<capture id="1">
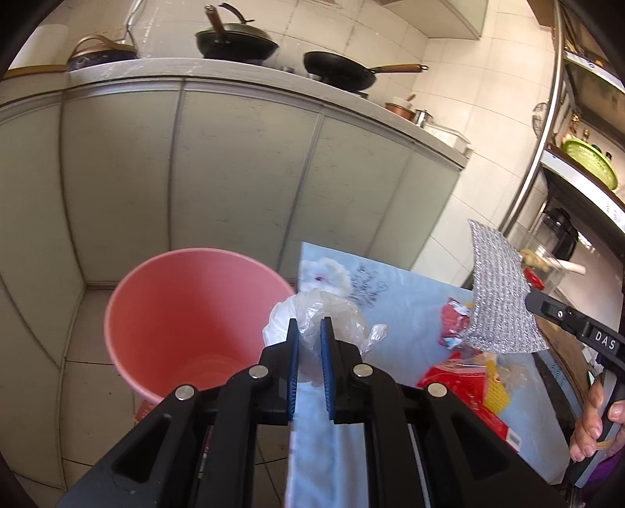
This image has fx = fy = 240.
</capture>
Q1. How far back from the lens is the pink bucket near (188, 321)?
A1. 339 mm

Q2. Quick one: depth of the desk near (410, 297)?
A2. 375 mm

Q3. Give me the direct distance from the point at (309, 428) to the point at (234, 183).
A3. 646 mm

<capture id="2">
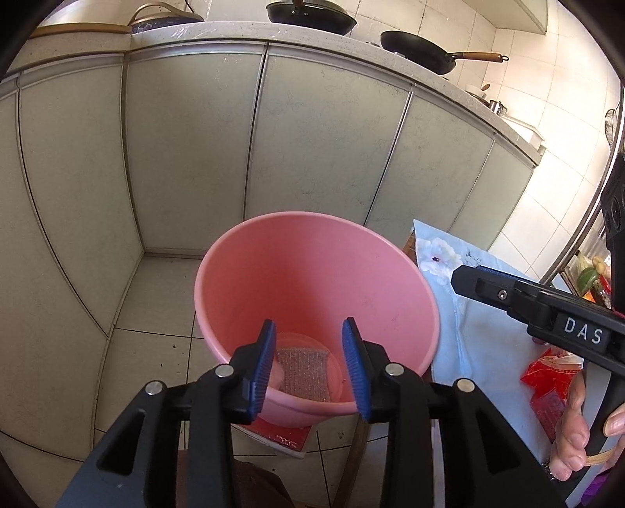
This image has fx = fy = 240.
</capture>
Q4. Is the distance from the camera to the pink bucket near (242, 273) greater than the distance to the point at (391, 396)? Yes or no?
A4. Yes

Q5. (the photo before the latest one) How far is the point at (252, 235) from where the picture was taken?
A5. 784 mm

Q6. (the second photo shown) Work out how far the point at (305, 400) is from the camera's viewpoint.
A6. 130 mm

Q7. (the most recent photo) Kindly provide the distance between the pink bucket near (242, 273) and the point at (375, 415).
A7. 224 mm

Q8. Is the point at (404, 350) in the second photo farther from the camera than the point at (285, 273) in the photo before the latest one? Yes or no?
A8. No

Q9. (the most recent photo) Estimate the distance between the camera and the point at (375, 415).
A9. 65 mm

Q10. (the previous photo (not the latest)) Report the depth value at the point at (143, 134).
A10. 448 mm

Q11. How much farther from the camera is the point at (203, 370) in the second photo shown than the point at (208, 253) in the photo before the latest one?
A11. 240 mm

